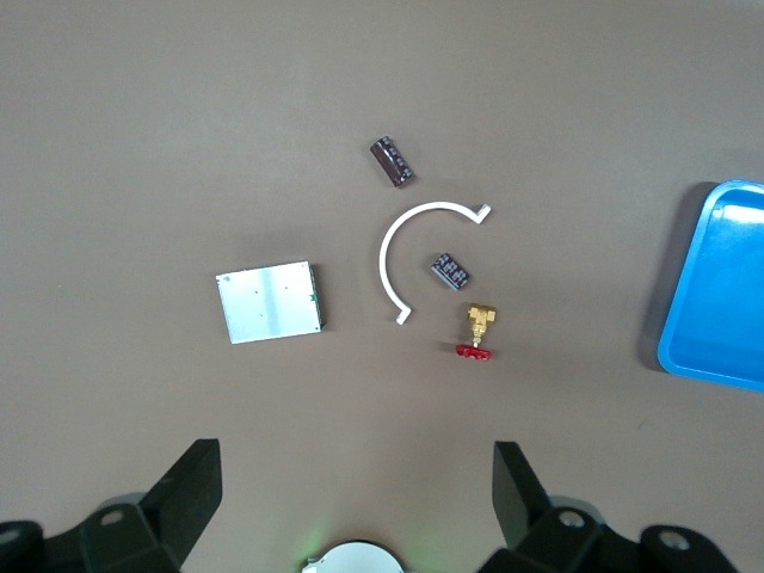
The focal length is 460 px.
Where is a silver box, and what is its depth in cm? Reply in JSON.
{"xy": [271, 301], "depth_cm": 63.1}
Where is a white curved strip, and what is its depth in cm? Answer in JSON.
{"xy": [447, 205], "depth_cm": 61.2}
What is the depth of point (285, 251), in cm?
65.5
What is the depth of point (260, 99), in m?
0.62
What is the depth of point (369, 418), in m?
0.69
